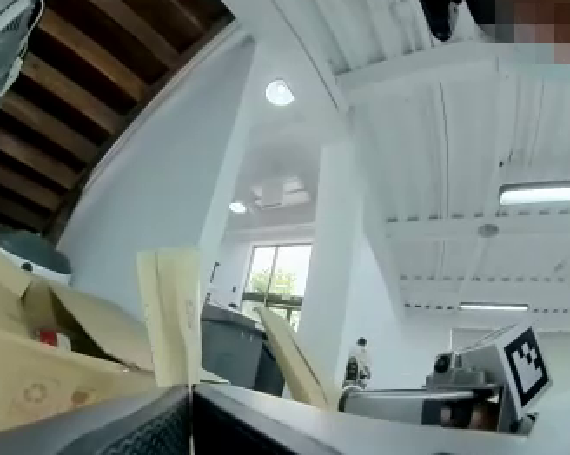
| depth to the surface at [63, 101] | 44.5 in. |
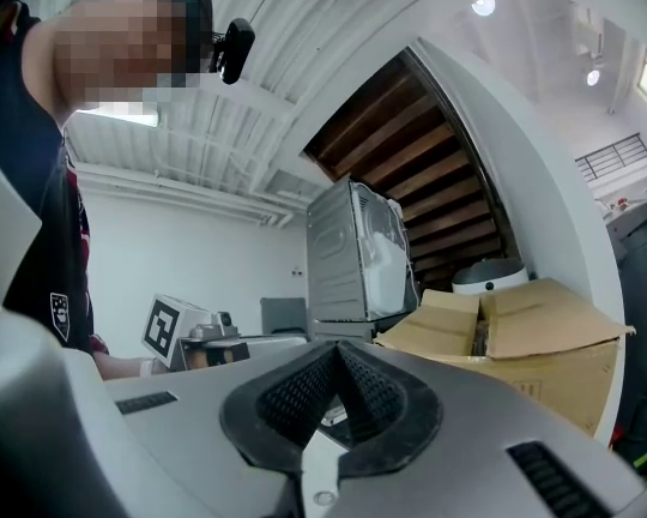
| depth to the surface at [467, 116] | 40.6 in. |
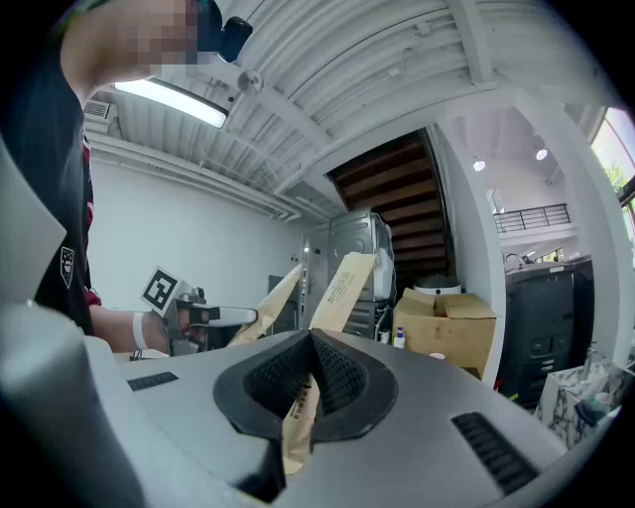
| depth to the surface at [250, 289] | 88.1 in. |
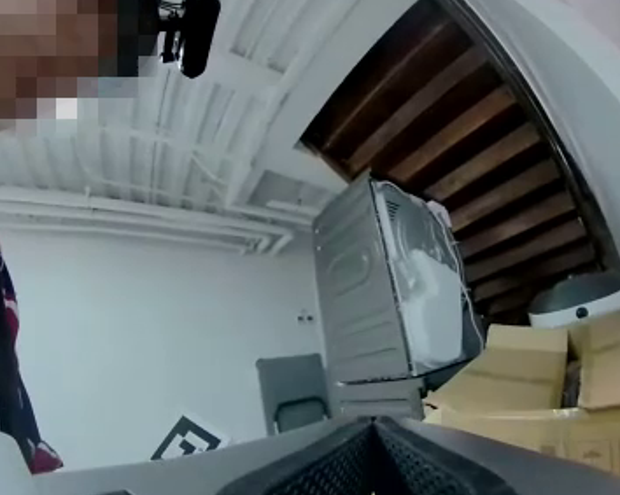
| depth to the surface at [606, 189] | 33.2 in. |
